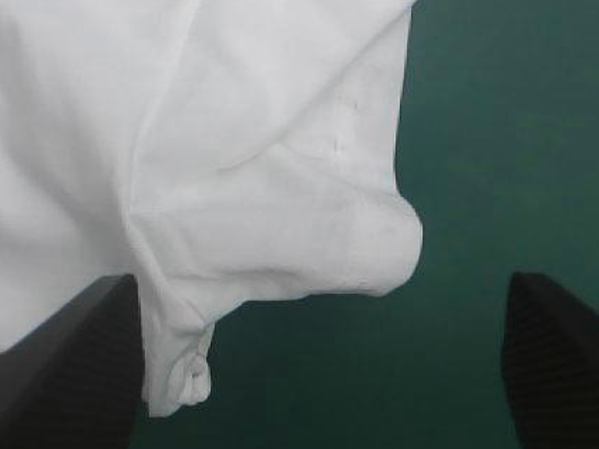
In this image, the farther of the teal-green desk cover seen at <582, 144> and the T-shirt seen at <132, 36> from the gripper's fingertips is the teal-green desk cover.
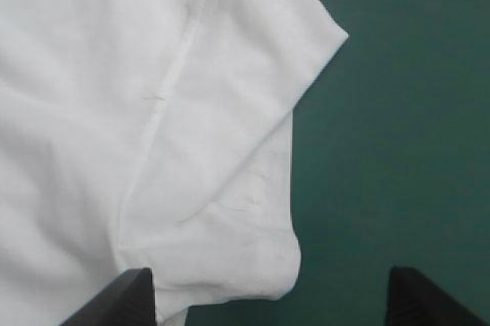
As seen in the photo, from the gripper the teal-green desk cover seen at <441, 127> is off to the right.
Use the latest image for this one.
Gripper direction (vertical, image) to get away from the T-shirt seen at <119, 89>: down.
